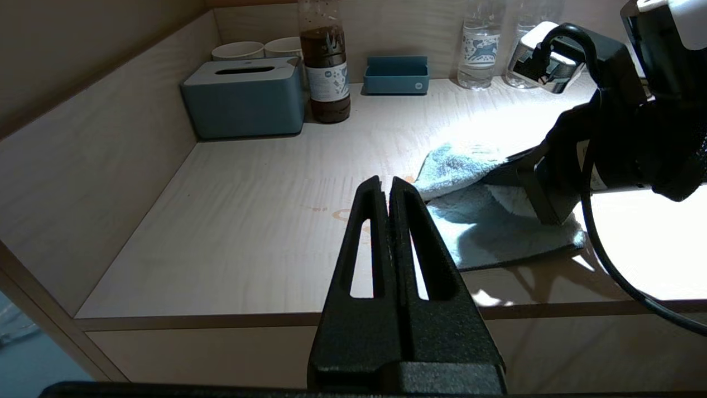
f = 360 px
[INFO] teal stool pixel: No teal stool visible
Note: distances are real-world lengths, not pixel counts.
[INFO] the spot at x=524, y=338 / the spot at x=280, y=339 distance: 225 mm
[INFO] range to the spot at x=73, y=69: 349 mm
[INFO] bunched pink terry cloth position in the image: Not in this picture
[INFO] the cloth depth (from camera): 386 mm
